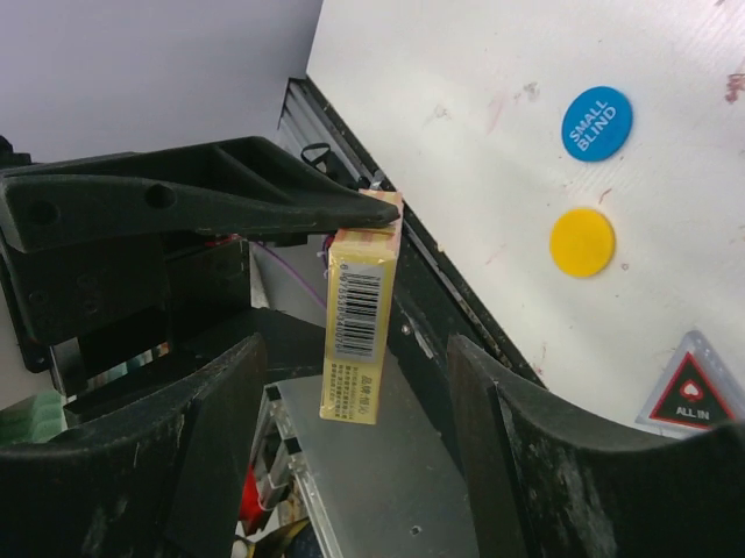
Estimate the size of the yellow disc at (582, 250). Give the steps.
Actual size ≈ 5.0 cm
Endpoints: (582, 208), (582, 277)
Size in pixels = 277 − 208 = 69 px
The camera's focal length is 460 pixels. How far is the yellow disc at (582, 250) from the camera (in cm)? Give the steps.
Distance = focal length × actual size ÷ size in pixels = 460 × 5.0 ÷ 69 = 33.3 cm
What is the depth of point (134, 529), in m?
0.066
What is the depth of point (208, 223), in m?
0.160
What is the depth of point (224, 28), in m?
0.652
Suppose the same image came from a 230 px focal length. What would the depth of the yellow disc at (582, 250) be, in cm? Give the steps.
Distance = focal length × actual size ÷ size in pixels = 230 × 5.0 ÷ 69 = 16.7 cm
